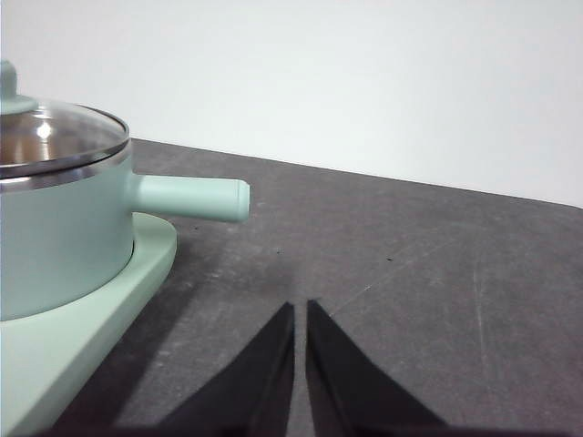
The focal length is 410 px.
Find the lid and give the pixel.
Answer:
(55, 137)

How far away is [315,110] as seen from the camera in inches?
27.75

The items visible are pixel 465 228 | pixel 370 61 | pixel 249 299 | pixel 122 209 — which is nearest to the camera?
pixel 122 209

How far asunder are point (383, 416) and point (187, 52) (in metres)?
0.728

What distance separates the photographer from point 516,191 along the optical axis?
71.1 cm

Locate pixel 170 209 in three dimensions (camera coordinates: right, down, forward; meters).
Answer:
(-0.090, -0.005, 0.288)

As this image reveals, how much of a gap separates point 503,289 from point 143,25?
666mm

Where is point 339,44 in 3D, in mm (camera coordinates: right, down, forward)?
(64, -275, 654)

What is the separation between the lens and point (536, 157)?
2.235 ft

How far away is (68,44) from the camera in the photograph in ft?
2.343

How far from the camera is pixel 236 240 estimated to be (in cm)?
46.9

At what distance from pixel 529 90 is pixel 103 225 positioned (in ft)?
2.116

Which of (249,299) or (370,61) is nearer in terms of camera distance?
(249,299)

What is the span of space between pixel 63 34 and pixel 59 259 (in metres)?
0.633

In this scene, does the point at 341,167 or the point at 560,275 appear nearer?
the point at 560,275

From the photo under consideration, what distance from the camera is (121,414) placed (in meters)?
0.255

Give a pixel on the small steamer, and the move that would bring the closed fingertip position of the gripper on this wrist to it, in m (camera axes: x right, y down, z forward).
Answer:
(60, 227), offset (-0.137, -0.024, 0.112)

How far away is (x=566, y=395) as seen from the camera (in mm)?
316

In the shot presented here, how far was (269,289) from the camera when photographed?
0.392 meters
